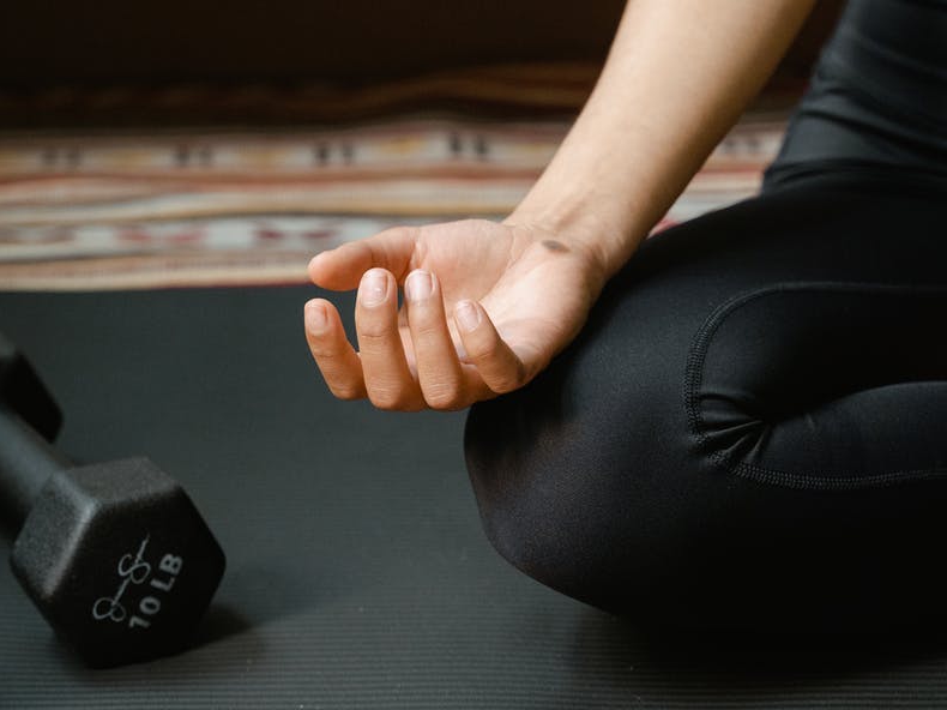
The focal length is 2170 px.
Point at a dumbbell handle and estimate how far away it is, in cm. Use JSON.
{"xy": [2, 453], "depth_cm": 95.1}
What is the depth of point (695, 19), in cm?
87.4
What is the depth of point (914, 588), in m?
0.827
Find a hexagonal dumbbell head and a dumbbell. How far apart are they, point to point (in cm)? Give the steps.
Hexagonal dumbbell head: pixel (118, 560), depth ~ 85.2 cm
Dumbbell: pixel (64, 512), depth ~ 85.8 cm
Difference in the image plane ~ 2.9 cm
Depth difference = 85.8 - 85.2 = 0.6 cm
Straight-line distance = sqrt(difference in the image plane**2 + depth difference**2) = sqrt(2.9**2 + 0.6**2) = 3.0 cm
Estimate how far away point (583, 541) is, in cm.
81.2
